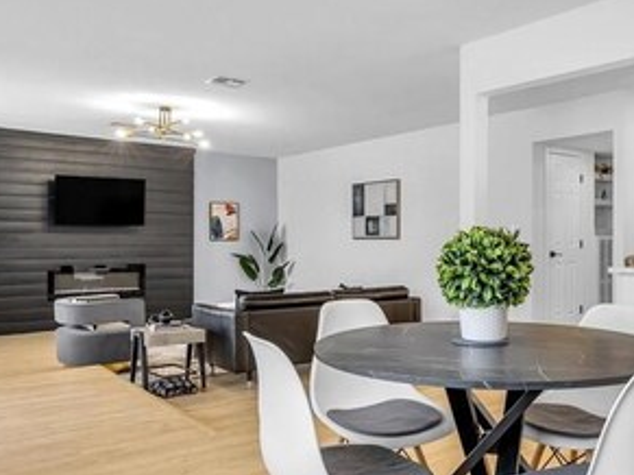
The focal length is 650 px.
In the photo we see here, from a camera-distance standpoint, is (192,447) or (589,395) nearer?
(589,395)

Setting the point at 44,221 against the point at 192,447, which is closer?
the point at 192,447

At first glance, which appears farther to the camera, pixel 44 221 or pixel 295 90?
pixel 44 221

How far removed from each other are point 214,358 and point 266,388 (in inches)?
150

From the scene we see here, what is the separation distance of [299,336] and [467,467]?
333 centimetres

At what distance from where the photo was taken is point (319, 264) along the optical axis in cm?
907

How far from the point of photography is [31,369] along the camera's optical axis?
5.78m

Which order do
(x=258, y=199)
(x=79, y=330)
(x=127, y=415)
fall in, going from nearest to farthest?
(x=127, y=415) < (x=79, y=330) < (x=258, y=199)

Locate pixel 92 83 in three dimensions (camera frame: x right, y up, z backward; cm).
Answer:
(-179, 126, -564)

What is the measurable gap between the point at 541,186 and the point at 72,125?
5.13 meters

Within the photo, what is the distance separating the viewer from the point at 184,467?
3.15 meters

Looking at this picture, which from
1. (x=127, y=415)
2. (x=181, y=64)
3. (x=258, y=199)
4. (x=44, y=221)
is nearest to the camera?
(x=127, y=415)

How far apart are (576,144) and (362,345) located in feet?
16.2

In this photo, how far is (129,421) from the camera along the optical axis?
3.96m

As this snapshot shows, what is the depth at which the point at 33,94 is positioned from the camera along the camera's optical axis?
613 cm

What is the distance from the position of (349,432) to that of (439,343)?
0.42 metres

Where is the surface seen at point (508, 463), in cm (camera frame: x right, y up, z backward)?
(54, -63, -174)

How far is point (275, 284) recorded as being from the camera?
9.36m

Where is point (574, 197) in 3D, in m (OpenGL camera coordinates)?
(2.68, 0.42, -6.39)

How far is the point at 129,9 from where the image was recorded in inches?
151

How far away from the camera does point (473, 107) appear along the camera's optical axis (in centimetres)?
406

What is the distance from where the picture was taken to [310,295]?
5.18 m

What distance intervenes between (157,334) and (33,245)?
3824 mm
